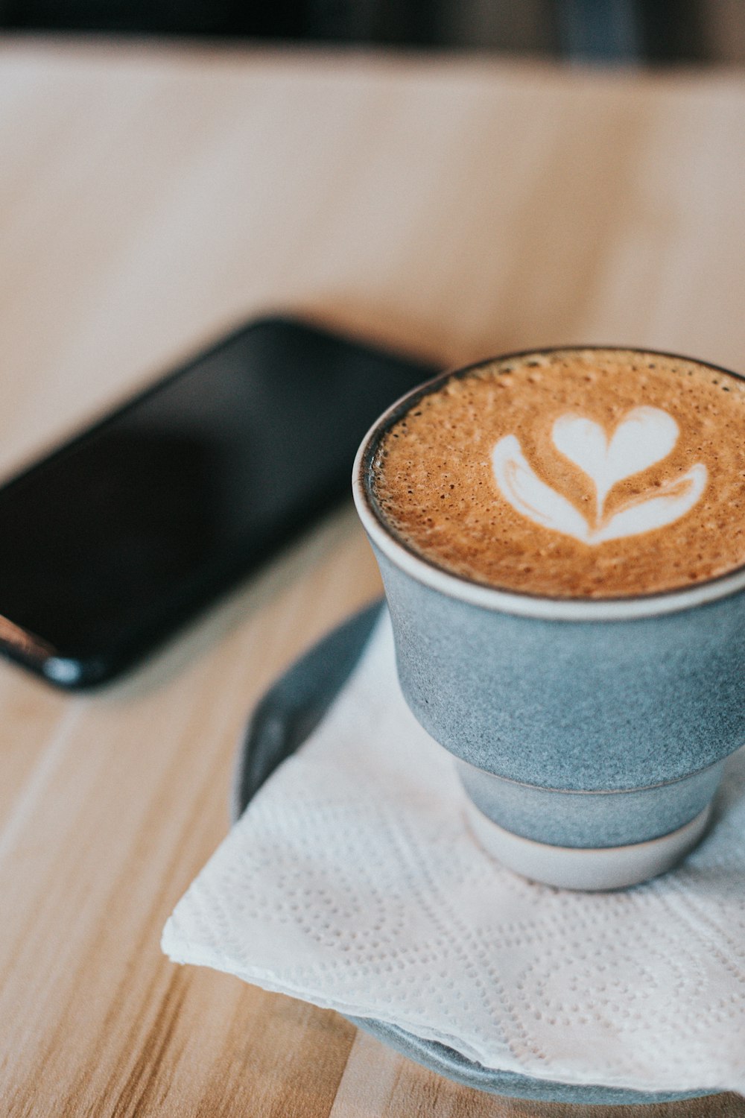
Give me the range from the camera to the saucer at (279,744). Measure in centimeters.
36.6 centimetres
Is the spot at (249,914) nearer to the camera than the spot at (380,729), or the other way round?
The spot at (249,914)
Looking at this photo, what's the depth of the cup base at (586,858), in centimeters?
32.3 centimetres
